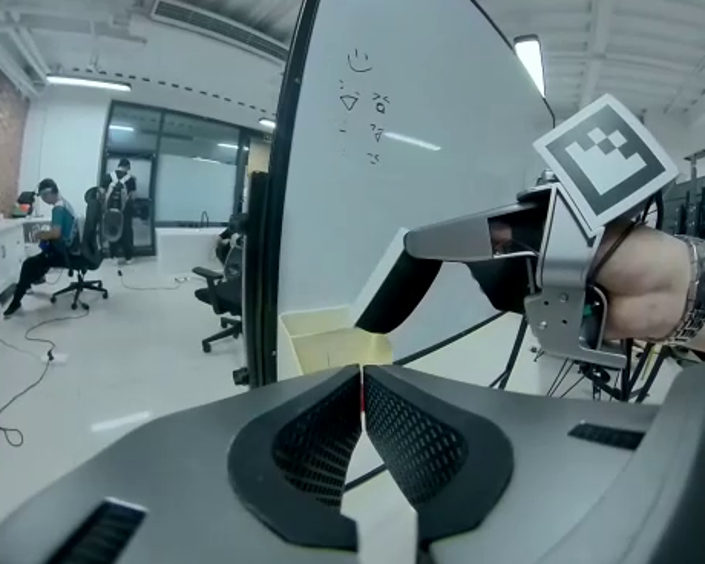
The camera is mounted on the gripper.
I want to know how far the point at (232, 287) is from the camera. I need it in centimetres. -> Approximately 160 centimetres.
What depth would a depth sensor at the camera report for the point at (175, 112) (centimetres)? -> It's about 298 centimetres away.
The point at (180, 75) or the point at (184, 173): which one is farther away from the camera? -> The point at (184, 173) is further away.
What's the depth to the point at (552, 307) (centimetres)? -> It's roughly 12 centimetres from the lens.
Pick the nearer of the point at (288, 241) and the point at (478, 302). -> Going with the point at (288, 241).
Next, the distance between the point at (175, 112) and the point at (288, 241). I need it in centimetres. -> About 514 centimetres.
